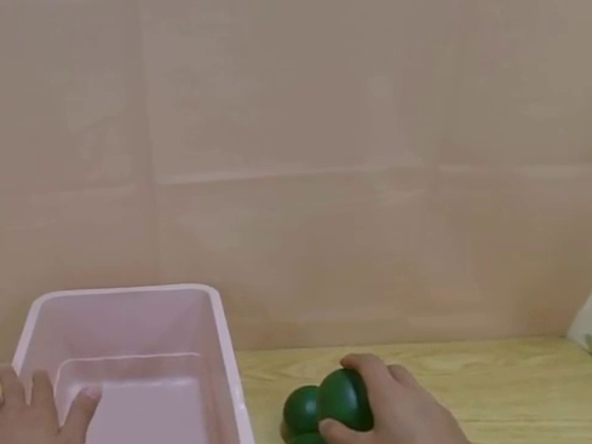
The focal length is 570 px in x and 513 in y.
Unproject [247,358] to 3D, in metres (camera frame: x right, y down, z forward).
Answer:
(-0.064, 0.210, 0.797)

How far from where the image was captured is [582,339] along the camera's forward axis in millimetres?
858

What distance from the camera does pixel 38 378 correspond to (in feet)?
1.54

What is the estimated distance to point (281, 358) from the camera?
0.79m

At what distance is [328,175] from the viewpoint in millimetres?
676

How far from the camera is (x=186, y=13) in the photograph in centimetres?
55.1

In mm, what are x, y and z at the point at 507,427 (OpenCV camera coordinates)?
(222, 251, 698)

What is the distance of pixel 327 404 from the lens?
0.51 m

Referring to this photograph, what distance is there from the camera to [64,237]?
0.63 m

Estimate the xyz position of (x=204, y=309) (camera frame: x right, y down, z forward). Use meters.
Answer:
(-0.103, 0.113, 0.662)

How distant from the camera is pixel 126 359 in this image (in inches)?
26.16

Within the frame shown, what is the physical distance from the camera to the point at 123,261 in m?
0.67
